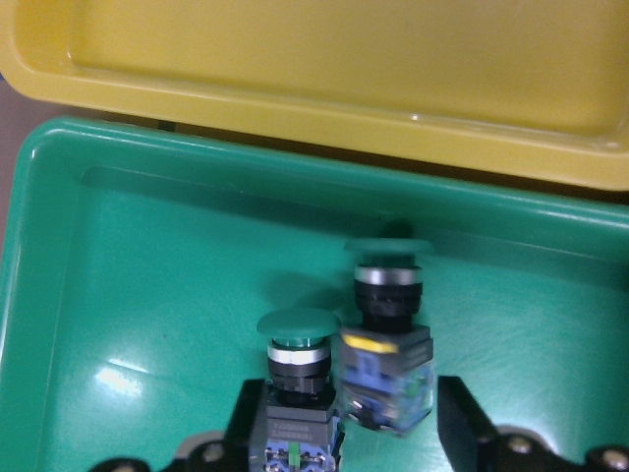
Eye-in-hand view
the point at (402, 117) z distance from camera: 21.2 cm
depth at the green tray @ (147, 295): 24.9 cm
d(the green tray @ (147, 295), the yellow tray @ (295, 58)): 14.8 cm
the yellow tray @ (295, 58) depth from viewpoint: 23.0 cm
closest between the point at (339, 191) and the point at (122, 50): The point at (339, 191)
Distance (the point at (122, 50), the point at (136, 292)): 13.4 cm
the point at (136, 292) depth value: 25.1 cm
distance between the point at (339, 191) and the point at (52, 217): 16.2 cm
